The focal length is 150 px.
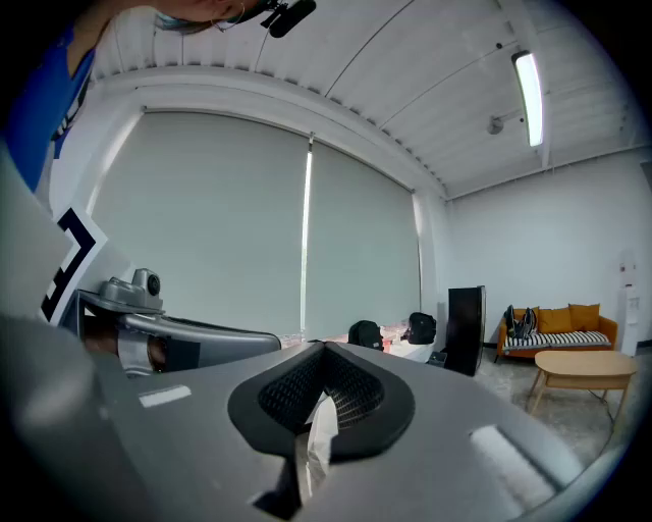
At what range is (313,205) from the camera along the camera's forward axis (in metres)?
1.265

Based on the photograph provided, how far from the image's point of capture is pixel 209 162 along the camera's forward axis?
85.6 centimetres

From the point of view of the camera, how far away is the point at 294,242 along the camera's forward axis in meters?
1.154

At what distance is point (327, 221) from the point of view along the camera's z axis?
1319 mm

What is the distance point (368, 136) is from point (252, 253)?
176.6cm

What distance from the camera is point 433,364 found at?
1297mm

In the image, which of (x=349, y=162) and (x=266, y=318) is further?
(x=349, y=162)

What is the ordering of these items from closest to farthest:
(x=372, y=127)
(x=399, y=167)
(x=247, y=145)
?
(x=247, y=145) → (x=372, y=127) → (x=399, y=167)

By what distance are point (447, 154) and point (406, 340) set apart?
273.4 cm

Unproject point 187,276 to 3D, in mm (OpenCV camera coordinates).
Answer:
(-857, 70, 769)

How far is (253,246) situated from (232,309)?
1.445ft

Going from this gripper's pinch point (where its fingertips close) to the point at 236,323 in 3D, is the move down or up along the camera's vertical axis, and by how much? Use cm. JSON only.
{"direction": "down", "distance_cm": 32.6}

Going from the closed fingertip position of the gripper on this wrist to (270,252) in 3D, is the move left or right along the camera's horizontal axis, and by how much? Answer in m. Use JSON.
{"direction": "left", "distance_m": 0.388}

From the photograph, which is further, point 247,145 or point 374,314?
point 374,314

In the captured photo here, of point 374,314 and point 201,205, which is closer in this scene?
point 201,205

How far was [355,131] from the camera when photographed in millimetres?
1378

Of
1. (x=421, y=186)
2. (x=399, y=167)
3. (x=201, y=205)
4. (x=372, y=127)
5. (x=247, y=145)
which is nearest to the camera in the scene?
(x=201, y=205)

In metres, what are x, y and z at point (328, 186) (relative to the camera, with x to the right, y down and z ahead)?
(0.021, -0.752, 1.368)

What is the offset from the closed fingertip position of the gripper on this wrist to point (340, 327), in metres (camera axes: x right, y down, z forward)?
(0.132, 0.488, 1.177)

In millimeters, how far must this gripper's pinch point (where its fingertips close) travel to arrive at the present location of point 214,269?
1029

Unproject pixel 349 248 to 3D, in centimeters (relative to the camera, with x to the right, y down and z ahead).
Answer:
(21.9, -16.0, 141.7)

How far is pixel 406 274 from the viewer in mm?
1868

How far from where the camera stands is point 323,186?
4.393ft

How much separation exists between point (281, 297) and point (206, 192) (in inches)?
36.07

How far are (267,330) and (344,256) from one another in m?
0.875

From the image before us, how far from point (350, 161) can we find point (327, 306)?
5.206 ft

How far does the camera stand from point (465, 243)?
7.305 ft
